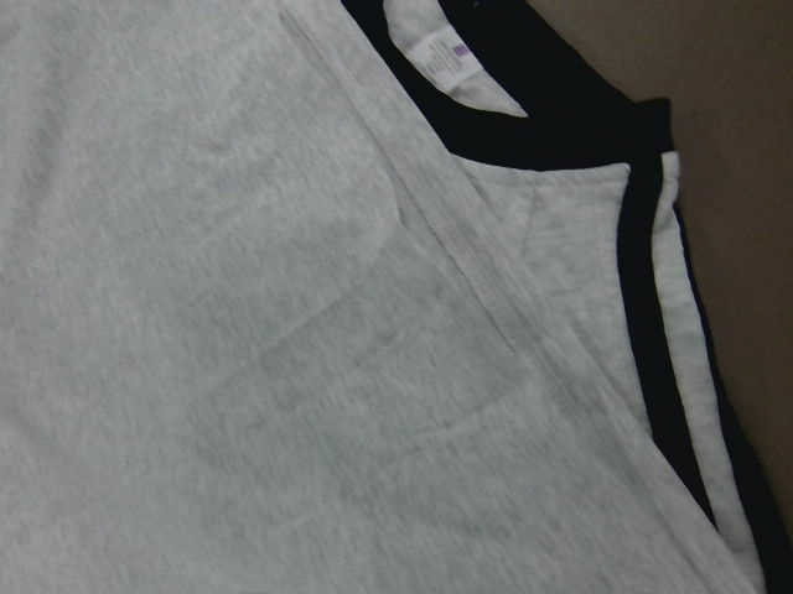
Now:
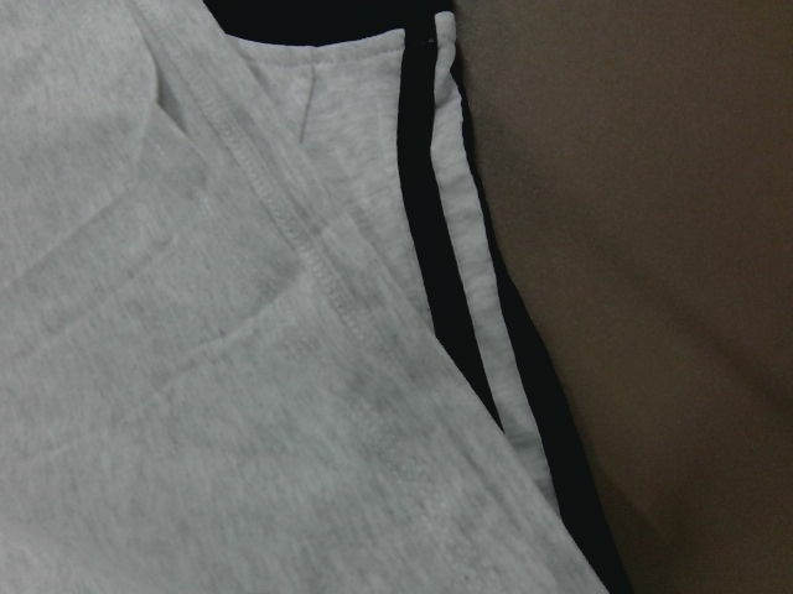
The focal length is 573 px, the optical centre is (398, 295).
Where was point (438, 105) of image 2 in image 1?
[655, 231]
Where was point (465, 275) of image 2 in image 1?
[684, 391]
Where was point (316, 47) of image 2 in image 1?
[539, 172]
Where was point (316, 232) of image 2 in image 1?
[537, 340]
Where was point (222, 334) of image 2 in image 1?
[446, 425]
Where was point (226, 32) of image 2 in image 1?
[451, 152]
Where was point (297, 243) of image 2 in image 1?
[519, 348]
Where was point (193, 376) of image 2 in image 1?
[420, 462]
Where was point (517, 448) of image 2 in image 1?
[734, 553]
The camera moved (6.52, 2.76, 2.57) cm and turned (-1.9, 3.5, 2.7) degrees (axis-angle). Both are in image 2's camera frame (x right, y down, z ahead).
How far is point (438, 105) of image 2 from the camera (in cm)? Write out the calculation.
In image 1: (655, 231)
Lens distortion: small
Corrected for the turn = (655, 231) rotated by (1.9, -3.5, -2.7) degrees = (611, 203)
Disparity in x = 611 - 438 = 173 px
Pixels from centre = 611 - 398 = 213 px
Depth = (focal length · move right - pixels from centre · move ahead) / disparity = (573 · 6.52 - 213 · 2.57) / 173 = (3735.96 - 547.41) / 173 = 3188.55 / 173 = 18.4 cm
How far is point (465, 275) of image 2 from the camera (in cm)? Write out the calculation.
In image 1: (684, 391)
Lens distortion: small
Corrected for the turn = (684, 391) rotated by (1.9, -3.5, -2.7) degrees = (644, 357)
Disparity in x = 644 - 465 = 179 px
Pixels from centre = 644 - 398 = 246 px
Depth = (focal length · move right - pixels from centre · move ahead) / disparity = (573 · 6.52 - 246 · 2.57) / 179 = (3735.96 - 632.22) / 179 = 3103.74 / 179 = 17.3 cm
